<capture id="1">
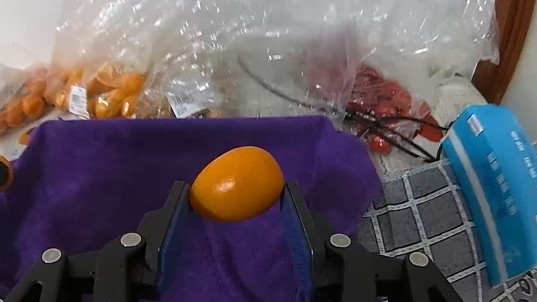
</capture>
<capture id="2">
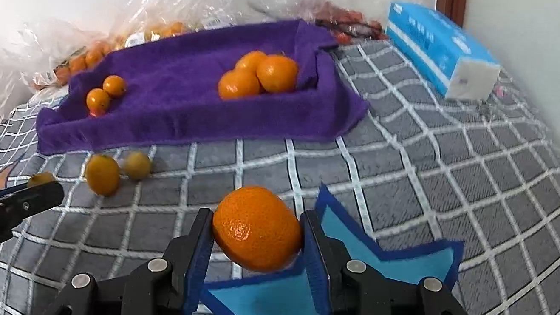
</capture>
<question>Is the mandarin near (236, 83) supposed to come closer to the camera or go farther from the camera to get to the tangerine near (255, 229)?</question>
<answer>closer</answer>
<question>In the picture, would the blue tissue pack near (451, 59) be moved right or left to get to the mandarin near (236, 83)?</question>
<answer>left</answer>
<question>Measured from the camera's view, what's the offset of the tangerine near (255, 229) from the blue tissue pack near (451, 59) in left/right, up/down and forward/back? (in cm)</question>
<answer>left: 19.7 centimetres, down: 12.3 centimetres, back: 10.1 centimetres</answer>
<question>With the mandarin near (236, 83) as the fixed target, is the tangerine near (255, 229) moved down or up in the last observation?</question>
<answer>up</answer>
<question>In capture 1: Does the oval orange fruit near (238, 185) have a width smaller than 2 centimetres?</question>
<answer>nope</answer>
